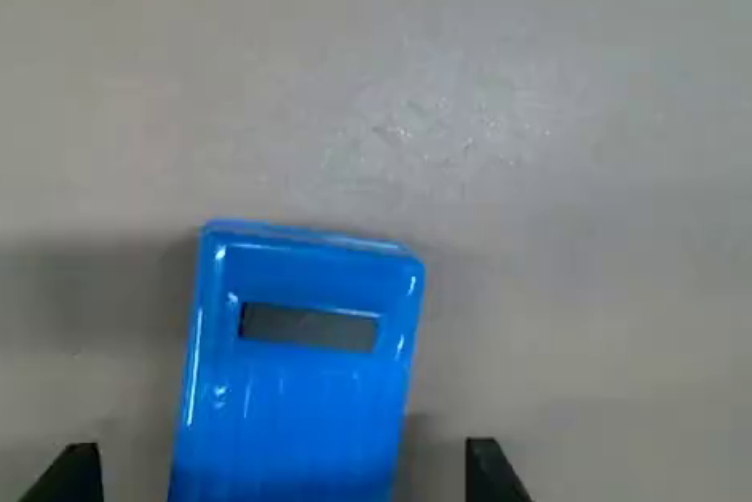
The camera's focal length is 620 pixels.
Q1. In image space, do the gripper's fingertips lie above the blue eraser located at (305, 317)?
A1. no

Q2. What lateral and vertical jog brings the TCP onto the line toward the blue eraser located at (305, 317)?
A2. right: 0.2 inches and up: 1.4 inches

